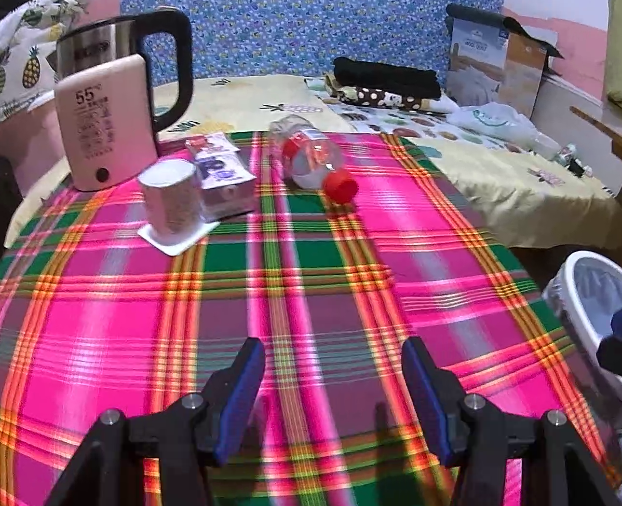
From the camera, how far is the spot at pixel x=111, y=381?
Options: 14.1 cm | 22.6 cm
14.1 cm

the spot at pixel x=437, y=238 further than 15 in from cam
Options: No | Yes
No

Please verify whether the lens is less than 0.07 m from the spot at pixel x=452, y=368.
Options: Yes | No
No

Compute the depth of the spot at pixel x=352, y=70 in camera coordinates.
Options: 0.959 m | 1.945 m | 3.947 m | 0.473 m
0.959 m

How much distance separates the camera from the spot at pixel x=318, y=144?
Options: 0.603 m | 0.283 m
0.283 m

